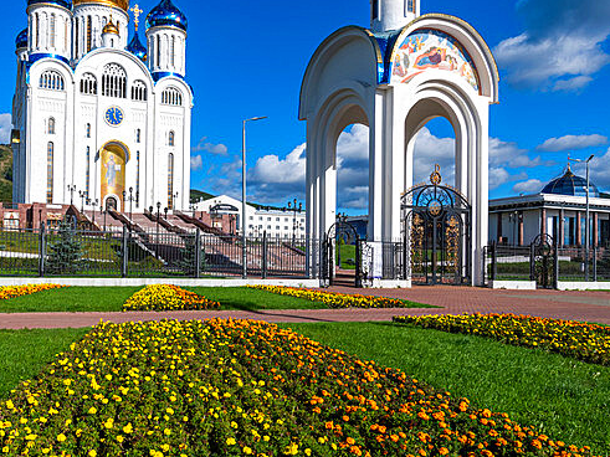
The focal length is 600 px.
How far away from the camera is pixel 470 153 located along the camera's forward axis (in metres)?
24.2

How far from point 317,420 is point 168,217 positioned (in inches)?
1789

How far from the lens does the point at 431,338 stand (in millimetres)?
7868

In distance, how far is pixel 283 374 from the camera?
16.2ft

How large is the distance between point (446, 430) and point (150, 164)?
5283 cm

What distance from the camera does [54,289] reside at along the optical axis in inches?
558

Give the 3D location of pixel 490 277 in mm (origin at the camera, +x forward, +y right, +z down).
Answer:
(23701, 6691, 1886)

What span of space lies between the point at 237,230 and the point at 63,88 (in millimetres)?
21142

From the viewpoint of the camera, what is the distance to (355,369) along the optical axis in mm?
5254

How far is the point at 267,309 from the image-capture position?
37.2 ft

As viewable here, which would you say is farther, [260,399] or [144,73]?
[144,73]

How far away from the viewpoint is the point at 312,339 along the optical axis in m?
6.93

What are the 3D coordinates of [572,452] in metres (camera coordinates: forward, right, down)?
(3.49, 1.42, 1.23)

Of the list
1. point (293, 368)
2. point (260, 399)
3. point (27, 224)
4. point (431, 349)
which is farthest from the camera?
point (27, 224)

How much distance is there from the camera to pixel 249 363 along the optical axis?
214 inches

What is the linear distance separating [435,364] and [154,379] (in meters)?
2.80

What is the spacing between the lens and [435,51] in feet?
76.1

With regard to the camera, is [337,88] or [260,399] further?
[337,88]

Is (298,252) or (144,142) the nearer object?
(298,252)

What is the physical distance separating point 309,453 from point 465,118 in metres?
22.2

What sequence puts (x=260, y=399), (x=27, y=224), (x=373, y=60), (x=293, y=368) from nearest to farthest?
(x=260, y=399), (x=293, y=368), (x=373, y=60), (x=27, y=224)

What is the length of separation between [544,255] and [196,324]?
20231mm

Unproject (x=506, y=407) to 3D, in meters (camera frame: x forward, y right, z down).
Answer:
(4.53, 1.41, 1.30)
